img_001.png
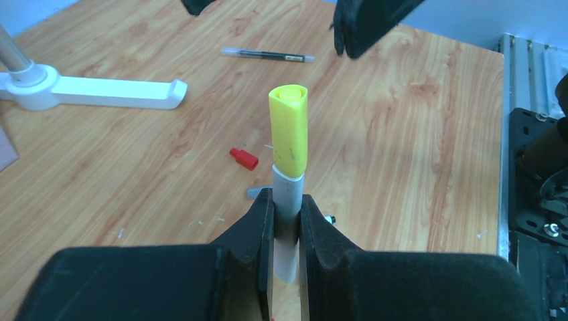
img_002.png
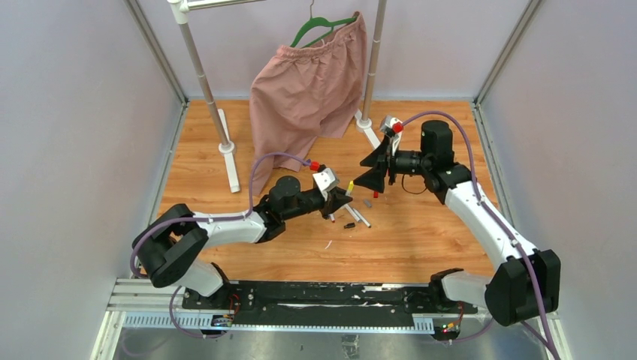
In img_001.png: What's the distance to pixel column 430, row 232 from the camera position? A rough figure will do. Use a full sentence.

In camera coordinates, pixel column 430, row 232 has a depth of 303 millimeters.

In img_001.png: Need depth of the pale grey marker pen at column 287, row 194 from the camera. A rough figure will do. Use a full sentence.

Along the camera's viewing axis, the pale grey marker pen at column 287, row 194 is 109 millimeters out.

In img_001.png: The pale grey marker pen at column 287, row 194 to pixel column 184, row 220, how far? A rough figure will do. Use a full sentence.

As the crow flies, the pale grey marker pen at column 287, row 194 to pixel column 184, row 220 is 216 millimeters.

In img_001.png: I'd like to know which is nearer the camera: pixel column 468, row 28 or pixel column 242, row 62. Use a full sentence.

Of pixel column 468, row 28 and pixel column 242, row 62, nearest the camera position is pixel column 242, row 62.

